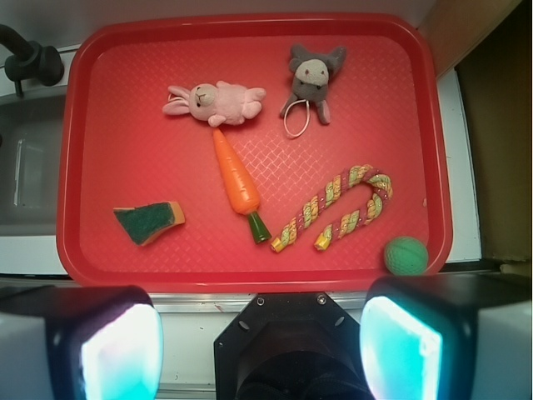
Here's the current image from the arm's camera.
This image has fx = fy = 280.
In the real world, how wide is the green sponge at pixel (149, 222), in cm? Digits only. 3.7
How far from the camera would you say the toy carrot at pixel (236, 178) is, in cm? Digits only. 27.9
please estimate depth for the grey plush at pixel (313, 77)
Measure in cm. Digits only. 27.2
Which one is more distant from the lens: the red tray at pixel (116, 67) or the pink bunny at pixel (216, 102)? red tray
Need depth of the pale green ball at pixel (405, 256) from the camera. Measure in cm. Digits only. 26.2
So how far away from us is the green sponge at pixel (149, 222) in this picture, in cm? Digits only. 27.0
